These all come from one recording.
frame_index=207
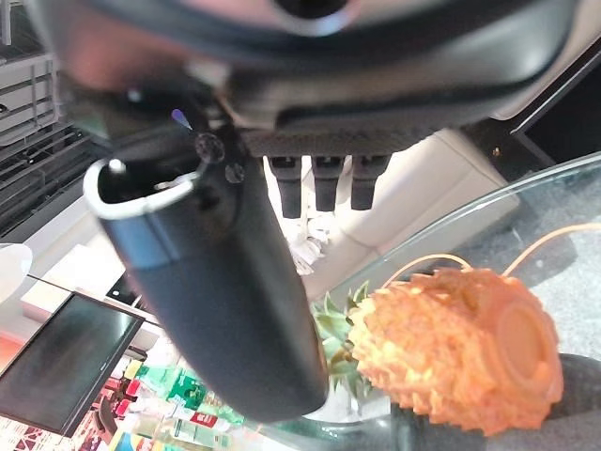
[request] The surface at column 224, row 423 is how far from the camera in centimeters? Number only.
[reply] 50.6
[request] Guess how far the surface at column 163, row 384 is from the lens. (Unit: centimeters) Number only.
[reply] 47.1
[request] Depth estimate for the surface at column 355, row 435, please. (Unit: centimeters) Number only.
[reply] 32.2
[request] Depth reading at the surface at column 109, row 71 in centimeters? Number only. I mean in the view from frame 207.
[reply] 5.1
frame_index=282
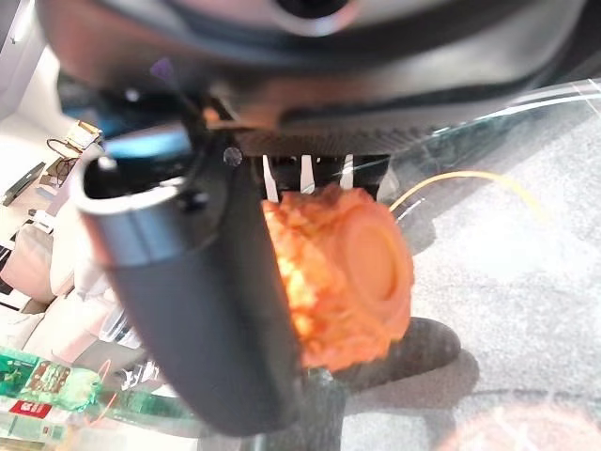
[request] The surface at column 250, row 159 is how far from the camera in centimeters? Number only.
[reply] 6.3
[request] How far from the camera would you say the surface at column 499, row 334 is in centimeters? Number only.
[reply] 14.9
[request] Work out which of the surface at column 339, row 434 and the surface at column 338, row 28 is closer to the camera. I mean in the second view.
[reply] surface at column 338, row 28
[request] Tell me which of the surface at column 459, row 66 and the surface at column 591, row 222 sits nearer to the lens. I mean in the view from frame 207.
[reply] surface at column 459, row 66
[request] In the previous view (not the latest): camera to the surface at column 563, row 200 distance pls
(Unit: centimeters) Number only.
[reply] 23.8
